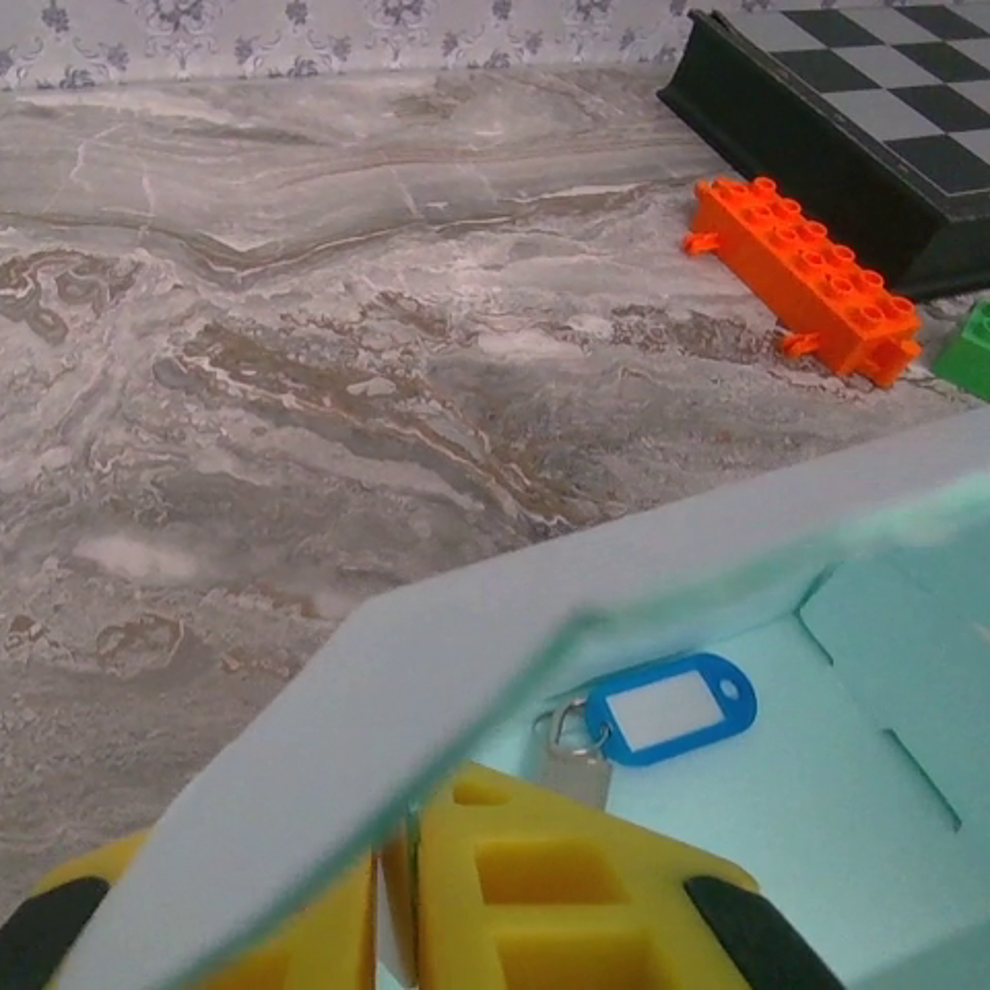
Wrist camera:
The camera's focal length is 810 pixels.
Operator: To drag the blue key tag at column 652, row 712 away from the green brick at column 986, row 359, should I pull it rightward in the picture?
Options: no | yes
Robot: no
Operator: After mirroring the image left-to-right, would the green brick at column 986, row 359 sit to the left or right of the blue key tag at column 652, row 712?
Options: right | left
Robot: left
